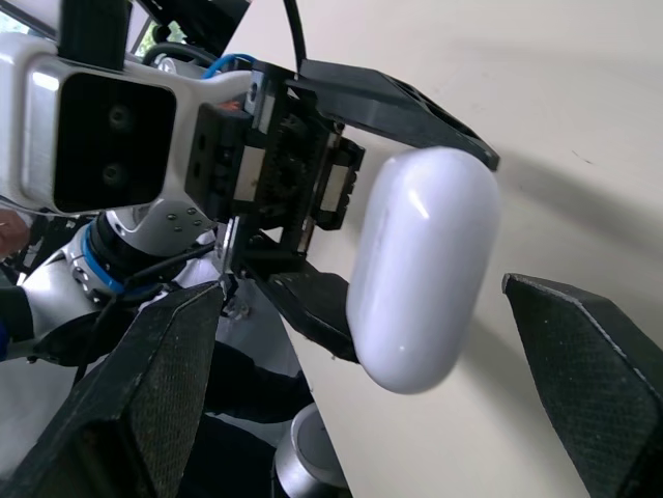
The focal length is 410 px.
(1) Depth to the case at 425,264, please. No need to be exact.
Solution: It's 3 in away.
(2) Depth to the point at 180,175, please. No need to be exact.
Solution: It's 6 in away.
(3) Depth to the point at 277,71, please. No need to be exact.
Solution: It's 5 in away.
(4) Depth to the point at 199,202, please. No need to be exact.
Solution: It's 6 in away.
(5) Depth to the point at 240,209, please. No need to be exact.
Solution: It's 6 in away.
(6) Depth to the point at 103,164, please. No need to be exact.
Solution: It's 5 in away.
